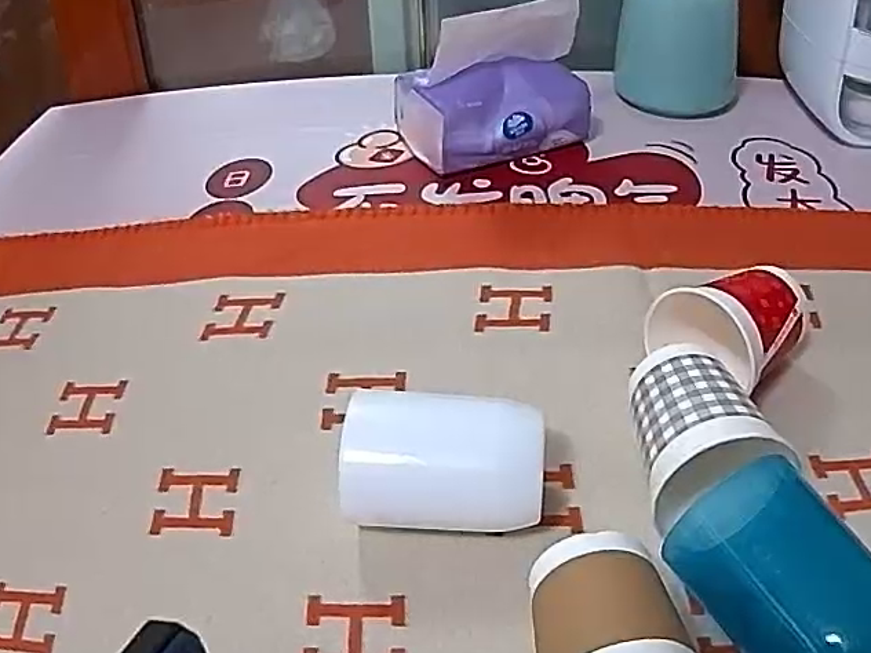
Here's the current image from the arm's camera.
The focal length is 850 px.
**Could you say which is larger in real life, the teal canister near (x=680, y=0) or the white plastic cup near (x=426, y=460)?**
teal canister

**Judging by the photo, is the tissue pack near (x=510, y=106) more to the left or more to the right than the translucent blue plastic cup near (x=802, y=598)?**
left

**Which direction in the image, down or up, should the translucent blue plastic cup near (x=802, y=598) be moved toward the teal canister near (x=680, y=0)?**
up

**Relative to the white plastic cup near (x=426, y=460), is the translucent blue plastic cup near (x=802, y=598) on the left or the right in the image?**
right

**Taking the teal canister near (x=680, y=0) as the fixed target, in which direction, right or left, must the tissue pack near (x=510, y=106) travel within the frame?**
right

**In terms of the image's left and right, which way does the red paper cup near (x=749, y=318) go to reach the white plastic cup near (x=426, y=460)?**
left

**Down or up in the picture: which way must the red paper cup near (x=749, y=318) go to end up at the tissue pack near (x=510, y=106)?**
up

